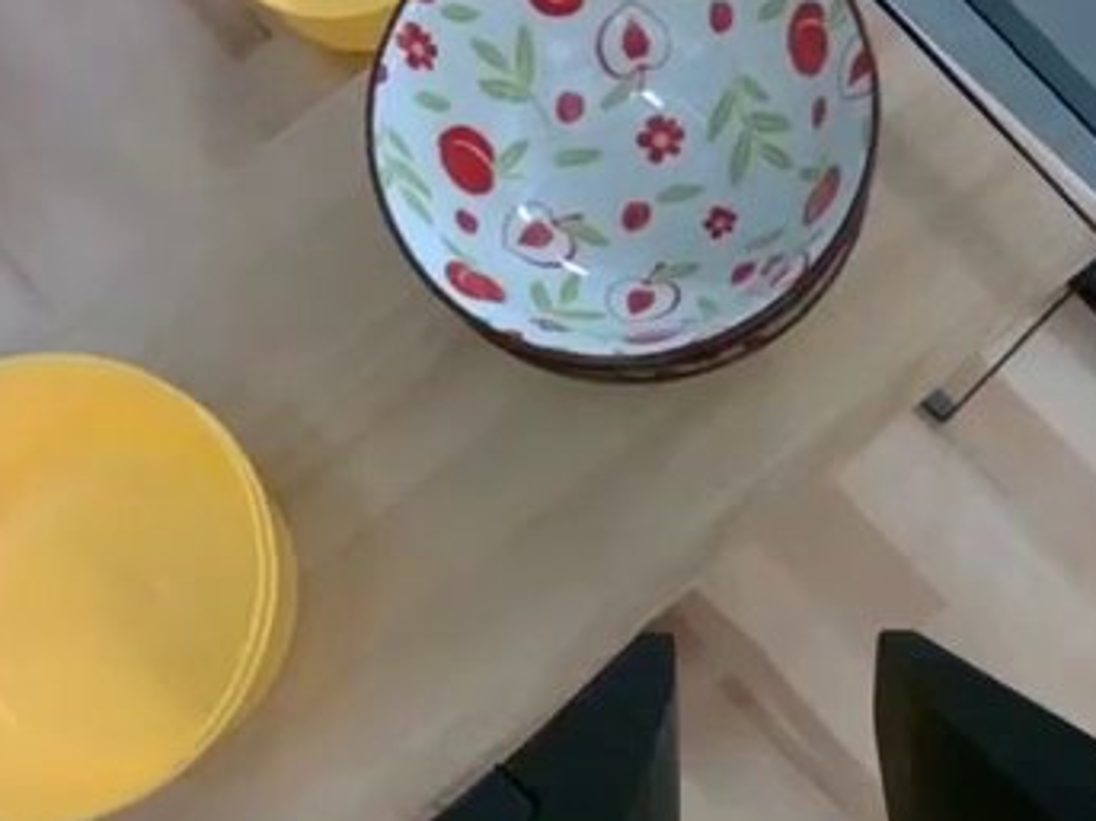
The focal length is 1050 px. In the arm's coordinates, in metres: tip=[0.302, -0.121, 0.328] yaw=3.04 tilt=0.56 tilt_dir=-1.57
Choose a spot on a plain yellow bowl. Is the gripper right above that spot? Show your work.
Plain yellow bowl: pixel (36, 583)
Where the gripper would land: (782, 716)
Gap right in the picture ≈ -0.210 m
Gap up in the picture ≈ 0.035 m
Picture right, in the arm's axes = (cos(yaw), sin(yaw)) = (cos(3.04), sin(3.04)) = (-0.995, 0.101)
Picture up, in the arm's axes = (-sin(yaw), cos(yaw)) = (-0.101, -0.995)
Move = gap right × picture right + gap up × picture up = -0.210 × (-0.995, 0.101) + 0.035 × (-0.101, -0.995) = (0.205, -0.056) m
New position = tip + move = (0.302, -0.121) + (0.205, -0.056) = (0.507, -0.177) m
Distance to move = √(0.205² + (-0.056)²) = 0.213 m
Lined up (within 0.02 m)? 0.213 ≥ 0.02, so no
